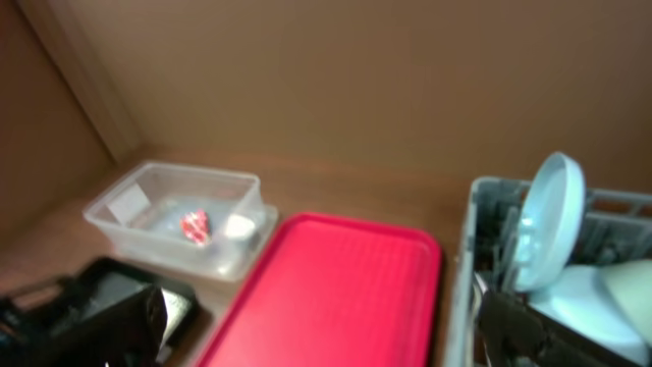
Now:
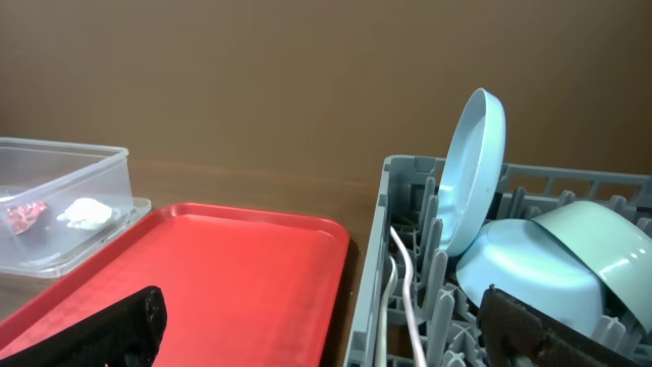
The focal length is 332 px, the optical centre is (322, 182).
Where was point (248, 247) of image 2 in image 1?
[359, 256]
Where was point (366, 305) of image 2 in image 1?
[459, 352]
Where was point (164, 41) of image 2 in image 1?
[266, 64]
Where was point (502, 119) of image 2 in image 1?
[580, 205]
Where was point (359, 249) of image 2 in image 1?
[448, 257]
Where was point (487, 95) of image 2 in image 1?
[569, 176]
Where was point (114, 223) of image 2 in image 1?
[257, 232]
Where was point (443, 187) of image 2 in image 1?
[526, 211]
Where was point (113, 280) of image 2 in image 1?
[272, 285]
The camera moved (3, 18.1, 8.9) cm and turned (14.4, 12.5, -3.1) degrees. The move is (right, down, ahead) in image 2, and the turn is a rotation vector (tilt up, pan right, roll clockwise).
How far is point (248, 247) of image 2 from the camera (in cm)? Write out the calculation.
Same point in image 1: (359, 256)
Lens distortion: small
Corrected for the turn = (359, 256) rotated by (-14.4, -12.5, 3.1) degrees = (279, 351)
Shift in y = 351 − 247 = 104 px
Pixels from centre = 351 − 182 = 169 px
Depth = (focal length × move down − pixels from centre × move ahead) / shift = (332 × 18.1 − 169 × 8.9) / 104 = (6009.2 − 1504.1) / 104 = 4505.1 / 104 = 43.3 cm
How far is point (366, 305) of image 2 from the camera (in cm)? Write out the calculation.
Same point in image 1: (459, 352)
Lens distortion: small
Corrected for the turn = (459, 352) rotated by (-14.4, -12.5, 3.1) degrees = (384, 465)
Shift in y = 465 − 305 = 160 px
Pixels from centre = 465 − 182 = 283 px
Depth = (focal length × move down − pixels from centre × move ahead) / shift = (332 × 18.1 − 283 × 8.9) / 160 = (6009.2 − 2518.7) / 160 = 3490.5 / 160 = 21.8 cm
